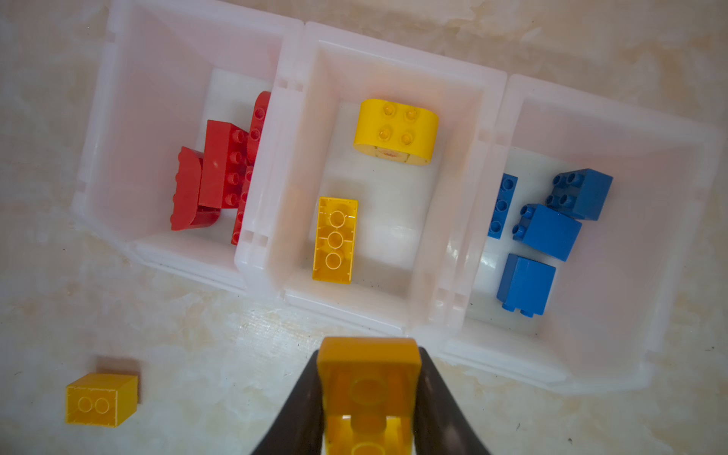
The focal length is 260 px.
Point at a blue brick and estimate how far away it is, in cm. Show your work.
Position in the image: (527, 278)
Endpoints: (518, 308), (533, 260)
Size in the image = √((533 − 518)² + (308 − 260)²) = 50 px
Physical size ≈ 3.9 cm
Distance from the camera = focal length × physical size ÷ size in the image = 260 × 3.9 ÷ 50 = 20.3 cm
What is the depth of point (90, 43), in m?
0.241
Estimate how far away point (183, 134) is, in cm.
21.9
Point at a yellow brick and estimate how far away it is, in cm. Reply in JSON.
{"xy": [102, 397], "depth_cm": 22.5}
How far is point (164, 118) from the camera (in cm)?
19.8
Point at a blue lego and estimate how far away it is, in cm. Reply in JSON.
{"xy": [577, 198], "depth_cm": 18.7}
